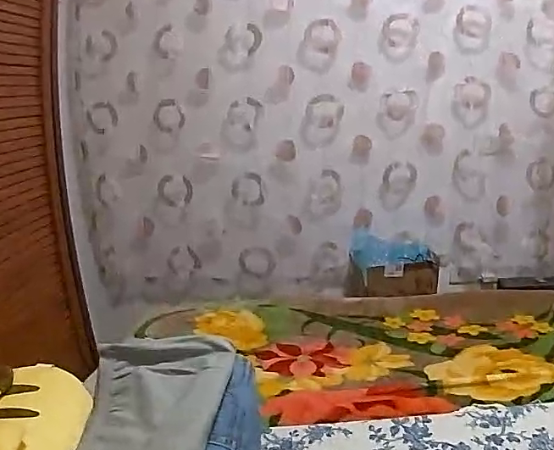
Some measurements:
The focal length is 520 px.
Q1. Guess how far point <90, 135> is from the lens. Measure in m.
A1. 2.20 m.

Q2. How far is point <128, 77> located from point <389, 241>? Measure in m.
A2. 1.32 m.

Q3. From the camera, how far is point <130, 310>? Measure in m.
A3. 2.35 m.

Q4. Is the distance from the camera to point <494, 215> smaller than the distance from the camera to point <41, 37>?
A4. No.

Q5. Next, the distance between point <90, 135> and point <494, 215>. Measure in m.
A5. 1.77 m.

